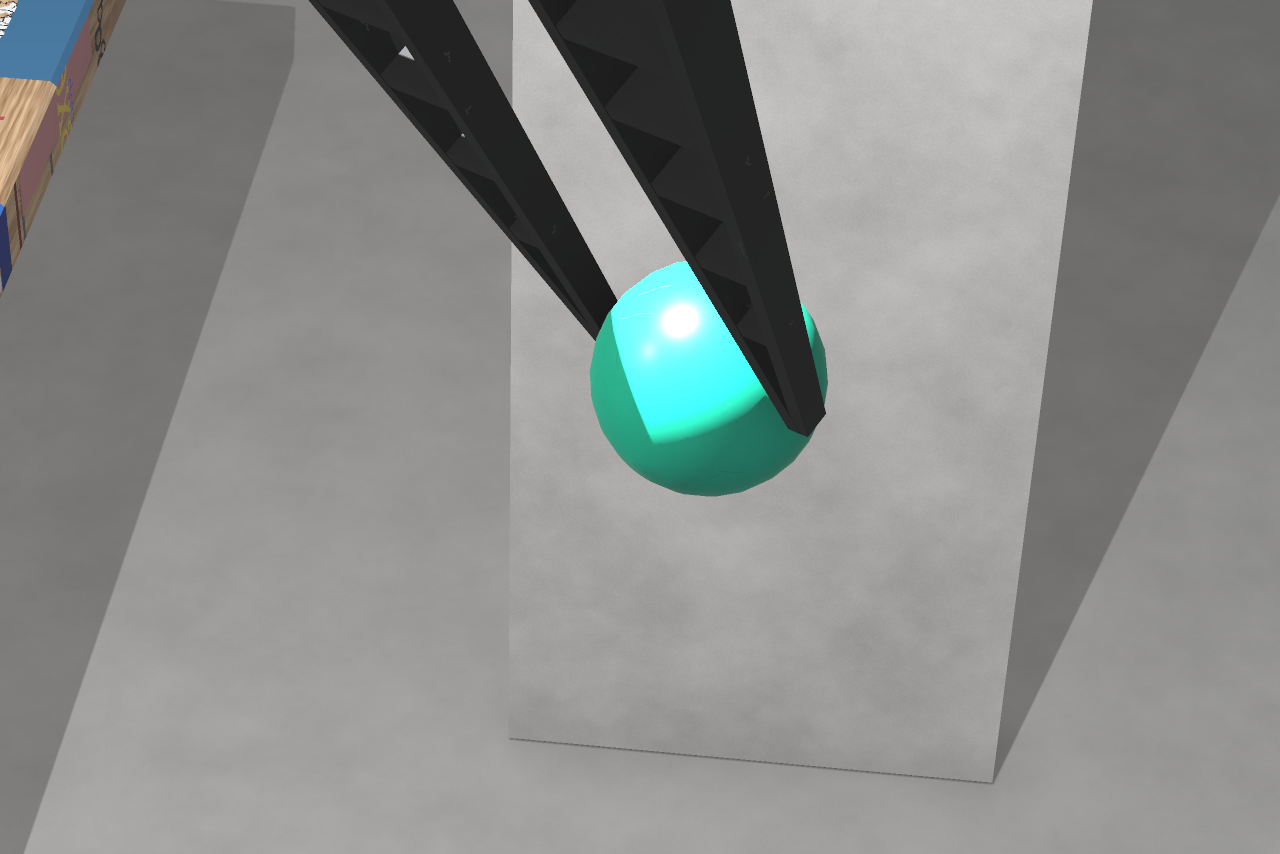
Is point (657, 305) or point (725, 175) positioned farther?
point (657, 305)

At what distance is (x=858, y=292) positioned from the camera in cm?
158.8

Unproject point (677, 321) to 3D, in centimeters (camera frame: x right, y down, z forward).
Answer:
(0.6, -1.7, 55.9)

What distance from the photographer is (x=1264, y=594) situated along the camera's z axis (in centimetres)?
190.0

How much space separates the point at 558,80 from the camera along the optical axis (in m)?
1.533

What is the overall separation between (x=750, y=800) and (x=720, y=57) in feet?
4.306

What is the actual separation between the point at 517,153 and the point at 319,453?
4.699ft

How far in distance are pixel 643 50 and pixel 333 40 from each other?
186.8 cm

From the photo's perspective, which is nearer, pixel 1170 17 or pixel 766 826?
pixel 766 826

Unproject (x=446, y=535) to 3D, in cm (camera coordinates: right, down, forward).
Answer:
(-10.8, 6.1, 192.0)

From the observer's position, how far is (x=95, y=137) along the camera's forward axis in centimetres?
222.0

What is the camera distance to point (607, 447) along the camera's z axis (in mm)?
1661

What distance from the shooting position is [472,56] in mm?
536

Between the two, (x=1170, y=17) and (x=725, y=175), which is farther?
(x=1170, y=17)

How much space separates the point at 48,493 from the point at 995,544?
1.878ft

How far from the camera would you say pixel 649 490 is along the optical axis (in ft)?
5.495

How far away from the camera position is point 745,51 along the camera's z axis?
151.4 cm

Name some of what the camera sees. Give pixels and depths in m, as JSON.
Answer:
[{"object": "ball", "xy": [688, 391], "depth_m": 0.556}]
